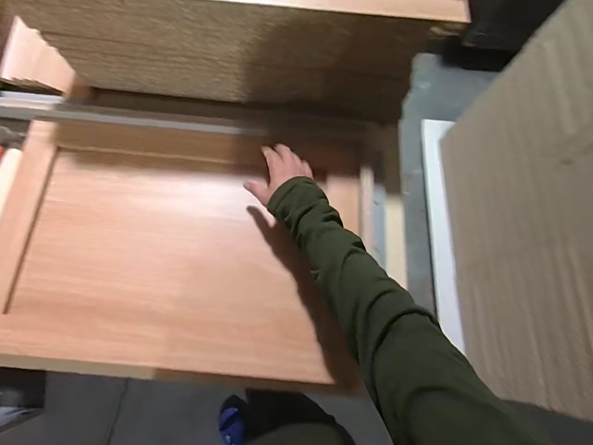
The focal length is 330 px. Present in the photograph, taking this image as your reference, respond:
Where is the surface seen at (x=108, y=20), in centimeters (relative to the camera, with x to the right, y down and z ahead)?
(-26.8, -28.7, 45.1)

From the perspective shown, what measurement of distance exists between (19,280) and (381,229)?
1.926 ft

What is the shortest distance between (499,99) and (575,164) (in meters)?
0.327

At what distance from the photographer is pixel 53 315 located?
0.477 m

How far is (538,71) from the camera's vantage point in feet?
3.094

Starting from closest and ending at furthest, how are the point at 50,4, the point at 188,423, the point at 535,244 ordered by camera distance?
the point at 50,4 → the point at 535,244 → the point at 188,423

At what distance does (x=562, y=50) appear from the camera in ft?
2.842

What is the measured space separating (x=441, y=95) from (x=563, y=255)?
3.069 feet

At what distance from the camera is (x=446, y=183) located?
1.348 metres

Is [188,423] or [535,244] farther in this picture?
[188,423]

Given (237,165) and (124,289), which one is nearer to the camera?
(124,289)

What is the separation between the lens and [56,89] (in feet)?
1.916

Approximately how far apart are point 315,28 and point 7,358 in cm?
64.6

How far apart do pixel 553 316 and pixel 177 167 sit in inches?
38.71

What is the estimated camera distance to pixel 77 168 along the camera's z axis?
535mm

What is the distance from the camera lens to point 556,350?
91.5cm

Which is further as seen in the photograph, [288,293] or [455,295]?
[455,295]

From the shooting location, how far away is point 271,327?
1.713 ft

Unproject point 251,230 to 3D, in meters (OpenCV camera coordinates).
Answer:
(-0.078, 0.014, 0.558)

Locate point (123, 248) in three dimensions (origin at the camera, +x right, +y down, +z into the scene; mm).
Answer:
(-282, 43, 516)

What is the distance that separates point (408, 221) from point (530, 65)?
2.221 ft

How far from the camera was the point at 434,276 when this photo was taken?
4.414 ft

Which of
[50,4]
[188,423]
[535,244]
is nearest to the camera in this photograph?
[50,4]
